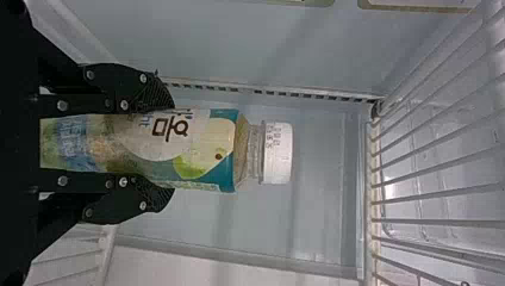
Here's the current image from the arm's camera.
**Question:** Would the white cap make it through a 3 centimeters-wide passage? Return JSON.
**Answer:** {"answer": true}

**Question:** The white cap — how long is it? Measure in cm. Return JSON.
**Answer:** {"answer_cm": 3.4}

